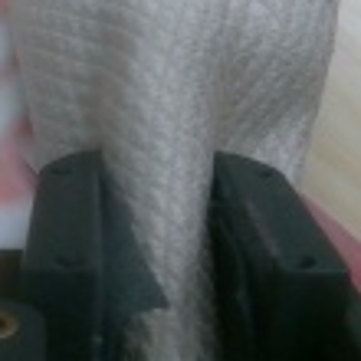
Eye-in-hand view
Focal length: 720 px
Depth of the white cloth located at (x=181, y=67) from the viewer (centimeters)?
9.3
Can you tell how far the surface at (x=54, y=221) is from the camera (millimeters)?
78
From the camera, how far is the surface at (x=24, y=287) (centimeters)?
6.9
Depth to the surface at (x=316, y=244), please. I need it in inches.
3.1
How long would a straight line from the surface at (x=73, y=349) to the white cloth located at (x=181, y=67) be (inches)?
1.6
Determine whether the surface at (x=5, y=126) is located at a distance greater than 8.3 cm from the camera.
yes
